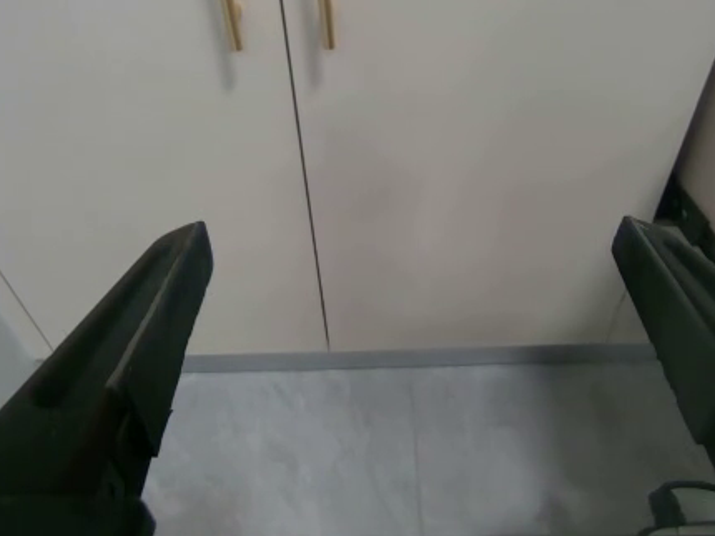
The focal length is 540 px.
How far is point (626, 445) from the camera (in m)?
0.77
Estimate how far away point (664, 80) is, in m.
0.51
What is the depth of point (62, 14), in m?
0.46
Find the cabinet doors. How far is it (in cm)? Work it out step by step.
Location: (476, 125)
Opposite edges: (308, 153), (675, 153)
Size in the image = 675 - 308 = 367 px
Physical size: about 38.5 cm
Distance from the camera = focal length * physical size / size in the image = 540 * 38.5 / 367 = 56.6 cm
